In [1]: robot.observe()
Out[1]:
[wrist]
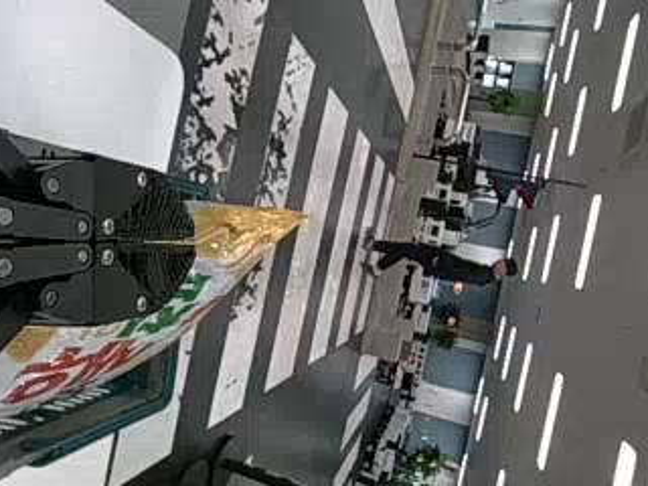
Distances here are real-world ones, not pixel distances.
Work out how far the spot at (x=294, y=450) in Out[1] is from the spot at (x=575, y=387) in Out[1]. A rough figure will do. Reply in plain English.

Straight-line distance, the spot at (x=294, y=450) in Out[1] to the spot at (x=575, y=387) in Out[1]: 11 feet.

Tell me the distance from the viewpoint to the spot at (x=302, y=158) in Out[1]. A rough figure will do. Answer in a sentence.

From where the picture was taken, the spot at (x=302, y=158) in Out[1] is about 10 feet away.

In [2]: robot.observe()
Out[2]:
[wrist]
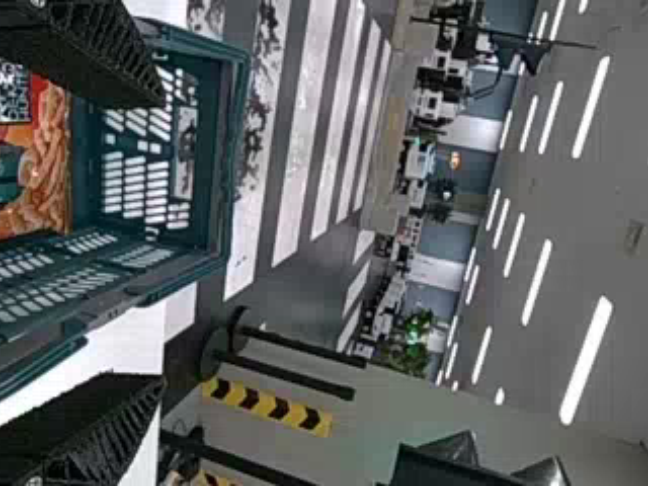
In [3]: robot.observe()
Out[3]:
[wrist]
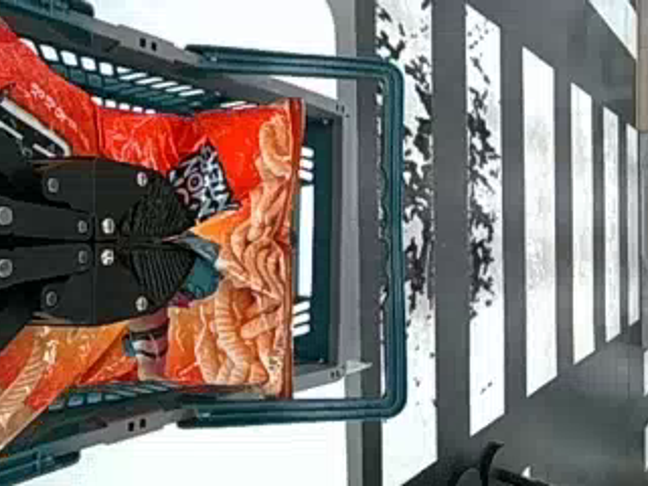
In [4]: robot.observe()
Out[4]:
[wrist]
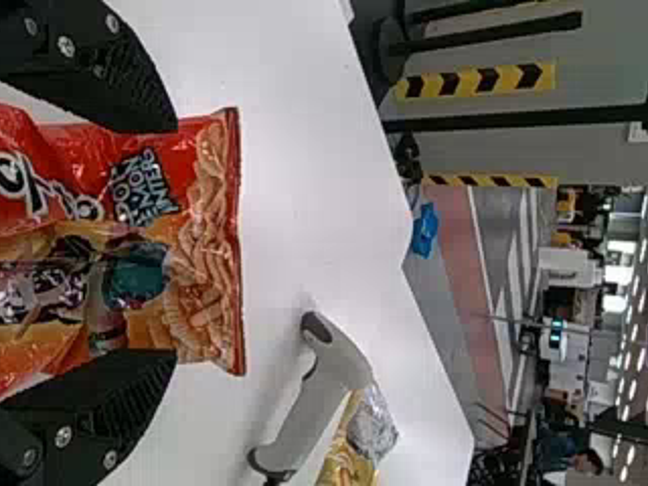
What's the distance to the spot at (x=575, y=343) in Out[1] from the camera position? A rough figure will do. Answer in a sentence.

The distance from the camera to the spot at (x=575, y=343) in Out[1] is 17 feet.

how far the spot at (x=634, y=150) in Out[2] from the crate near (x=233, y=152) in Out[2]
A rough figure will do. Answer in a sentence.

As the crow flies, the spot at (x=634, y=150) in Out[2] to the crate near (x=233, y=152) in Out[2] is 15 feet.

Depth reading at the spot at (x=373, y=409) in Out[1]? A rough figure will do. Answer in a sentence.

From the lens, the spot at (x=373, y=409) in Out[1] is about 31 feet away.

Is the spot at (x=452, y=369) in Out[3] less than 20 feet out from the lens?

Yep

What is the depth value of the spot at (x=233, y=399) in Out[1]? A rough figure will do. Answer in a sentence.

Looking through the camera, the spot at (x=233, y=399) in Out[1] is about 9 feet away.

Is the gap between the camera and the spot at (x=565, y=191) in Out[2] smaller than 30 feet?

Yep

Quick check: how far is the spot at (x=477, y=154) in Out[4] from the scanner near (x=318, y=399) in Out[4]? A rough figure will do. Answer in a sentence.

Between the spot at (x=477, y=154) in Out[4] and the scanner near (x=318, y=399) in Out[4], the distance is 8 feet.

